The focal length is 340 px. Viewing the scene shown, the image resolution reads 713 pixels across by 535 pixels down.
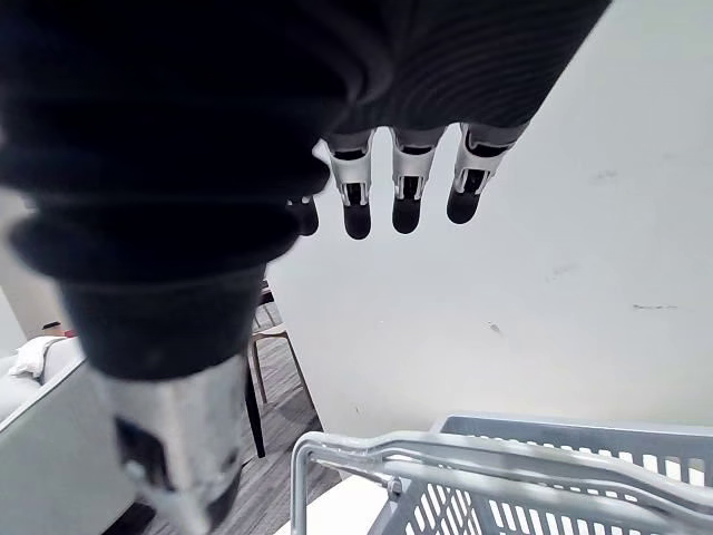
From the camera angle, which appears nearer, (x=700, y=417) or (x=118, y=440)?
(x=118, y=440)

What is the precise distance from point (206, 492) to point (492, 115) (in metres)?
0.113

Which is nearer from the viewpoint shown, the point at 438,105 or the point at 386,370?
the point at 438,105

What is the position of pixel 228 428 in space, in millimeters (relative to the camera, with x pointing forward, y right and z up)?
(77, -27, -34)

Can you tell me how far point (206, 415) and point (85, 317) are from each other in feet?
0.098

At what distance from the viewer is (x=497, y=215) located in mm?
515

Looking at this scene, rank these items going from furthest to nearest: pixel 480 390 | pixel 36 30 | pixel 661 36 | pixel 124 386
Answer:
pixel 480 390
pixel 661 36
pixel 124 386
pixel 36 30

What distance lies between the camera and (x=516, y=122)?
8.7 centimetres

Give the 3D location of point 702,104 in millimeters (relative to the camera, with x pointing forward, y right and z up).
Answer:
(367, 400, 199)

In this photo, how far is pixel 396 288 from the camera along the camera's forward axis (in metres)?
0.649

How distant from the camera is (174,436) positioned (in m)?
0.070

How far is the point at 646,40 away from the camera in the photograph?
14.71 inches

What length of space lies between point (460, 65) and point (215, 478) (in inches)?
4.10

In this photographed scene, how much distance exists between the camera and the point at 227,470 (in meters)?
0.082

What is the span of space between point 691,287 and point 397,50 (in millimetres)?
566

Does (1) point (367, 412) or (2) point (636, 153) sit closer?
(2) point (636, 153)

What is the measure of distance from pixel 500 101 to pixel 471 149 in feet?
0.172

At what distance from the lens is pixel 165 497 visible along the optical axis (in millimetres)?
75

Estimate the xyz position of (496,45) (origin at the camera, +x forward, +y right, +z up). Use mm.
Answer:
(63, 28, 45)

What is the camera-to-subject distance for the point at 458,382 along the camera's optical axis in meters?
0.646

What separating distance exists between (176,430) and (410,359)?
2.149ft

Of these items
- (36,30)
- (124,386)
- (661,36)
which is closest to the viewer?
(36,30)

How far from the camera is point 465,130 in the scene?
121mm
